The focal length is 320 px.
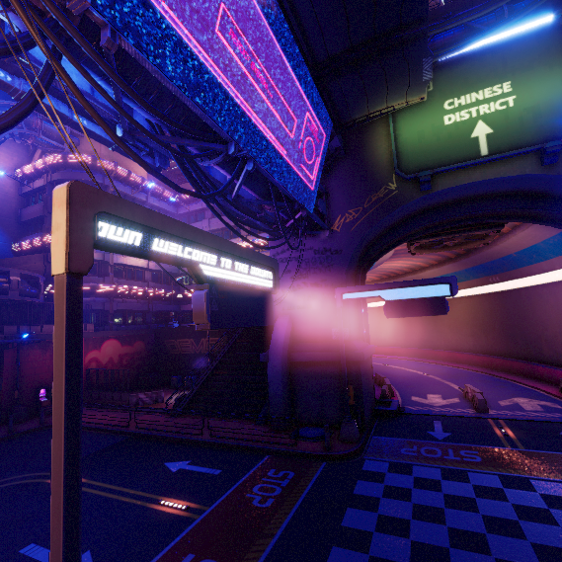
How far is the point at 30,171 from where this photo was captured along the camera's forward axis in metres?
30.9

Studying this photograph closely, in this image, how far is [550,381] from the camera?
2444 centimetres

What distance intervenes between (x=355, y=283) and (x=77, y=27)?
17460 millimetres

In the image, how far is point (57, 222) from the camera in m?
3.23

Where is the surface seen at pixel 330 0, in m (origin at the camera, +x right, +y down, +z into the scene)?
(1.54, -8.83, 10.28)

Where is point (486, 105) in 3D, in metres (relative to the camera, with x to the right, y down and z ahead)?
(9.69, -8.29, 15.51)

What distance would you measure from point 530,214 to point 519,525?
1630cm

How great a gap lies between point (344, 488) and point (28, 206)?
3711cm

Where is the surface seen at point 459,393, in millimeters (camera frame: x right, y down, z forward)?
(13087, 8304, 23398)

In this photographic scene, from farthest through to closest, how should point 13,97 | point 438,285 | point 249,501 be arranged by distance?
point 438,285, point 249,501, point 13,97

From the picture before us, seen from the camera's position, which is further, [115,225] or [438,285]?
[438,285]

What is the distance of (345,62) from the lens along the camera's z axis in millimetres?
12743

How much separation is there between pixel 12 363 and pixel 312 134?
2521 centimetres

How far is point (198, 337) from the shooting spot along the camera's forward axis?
105 feet

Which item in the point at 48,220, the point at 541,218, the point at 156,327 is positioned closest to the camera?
the point at 541,218

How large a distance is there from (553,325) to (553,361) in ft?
9.22

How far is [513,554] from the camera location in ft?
24.8

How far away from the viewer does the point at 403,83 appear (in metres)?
14.1

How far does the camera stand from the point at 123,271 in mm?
32452

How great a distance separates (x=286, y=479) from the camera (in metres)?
11.7

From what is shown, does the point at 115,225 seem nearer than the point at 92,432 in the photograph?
Yes

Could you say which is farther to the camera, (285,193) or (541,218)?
(541,218)

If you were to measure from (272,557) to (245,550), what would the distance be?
2.49ft
